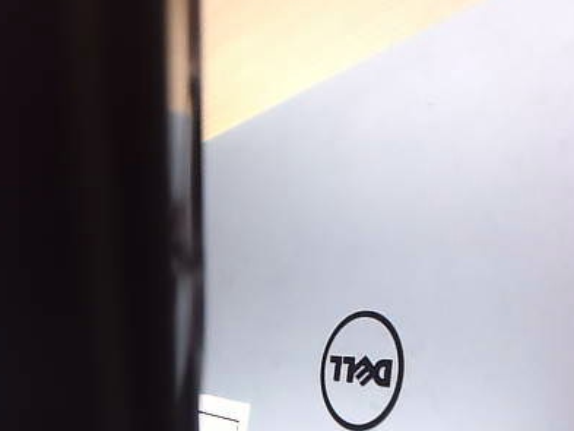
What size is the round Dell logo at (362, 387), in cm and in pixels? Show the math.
Actual span ≈ 3.9 cm
Edge pixels: (362, 311), (362, 430)
Apparent span = 430 - 311 = 119 px
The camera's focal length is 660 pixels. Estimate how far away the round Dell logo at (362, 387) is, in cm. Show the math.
Depth = focal length * actual span / apparent span = 660 * 3.9 / 119 = 21.6 cm
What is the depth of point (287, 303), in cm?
26.3
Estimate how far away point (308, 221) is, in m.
0.258
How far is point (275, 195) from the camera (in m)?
0.283
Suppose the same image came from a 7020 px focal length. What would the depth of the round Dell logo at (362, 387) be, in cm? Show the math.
Depth = focal length * actual span / apparent span = 7020 * 3.9 / 119 = 230.1 cm
